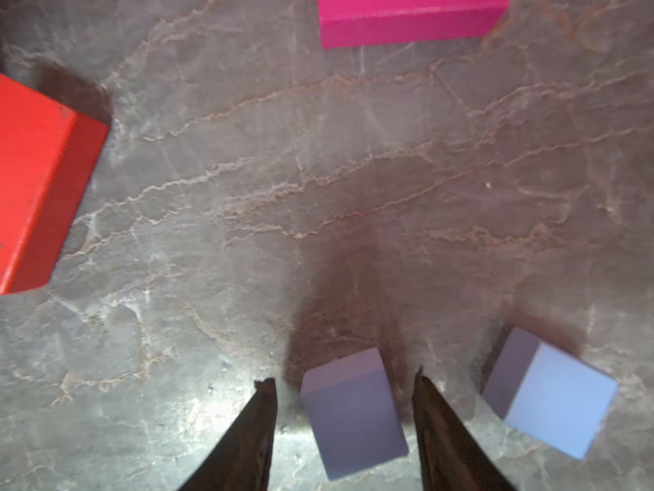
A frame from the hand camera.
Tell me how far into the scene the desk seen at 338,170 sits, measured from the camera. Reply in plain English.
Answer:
The desk seen at 338,170 appears at a camera distance of 10.2cm.
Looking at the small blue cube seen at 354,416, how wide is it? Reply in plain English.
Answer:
A gripper closing on the small blue cube seen at 354,416 needs an opening of about 2.8cm.
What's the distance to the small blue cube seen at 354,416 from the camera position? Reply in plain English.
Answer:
Along the camera's viewing axis, the small blue cube seen at 354,416 is 9.1cm out.
